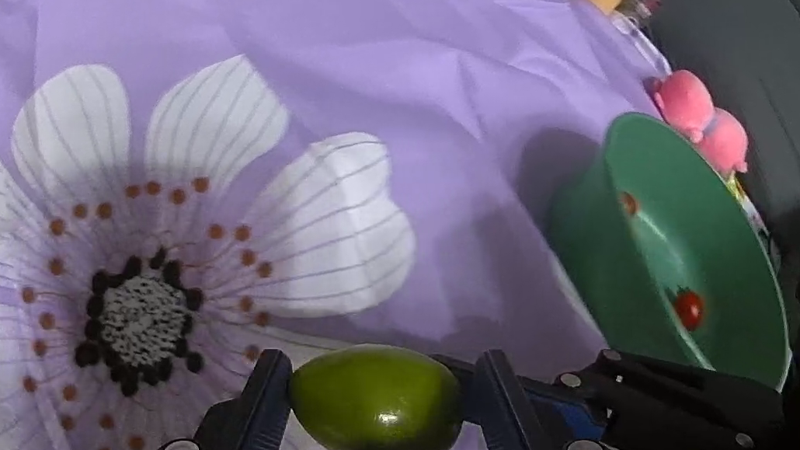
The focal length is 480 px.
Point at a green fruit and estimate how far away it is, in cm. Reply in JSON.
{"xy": [366, 397], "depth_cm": 10.5}
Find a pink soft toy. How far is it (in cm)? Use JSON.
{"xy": [682, 95], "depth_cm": 53.9}
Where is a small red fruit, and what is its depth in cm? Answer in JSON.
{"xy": [690, 309], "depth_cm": 30.1}
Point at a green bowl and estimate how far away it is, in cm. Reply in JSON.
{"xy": [690, 235], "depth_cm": 33.5}
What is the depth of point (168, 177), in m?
0.162
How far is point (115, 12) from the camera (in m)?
0.210
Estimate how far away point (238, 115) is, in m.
0.195
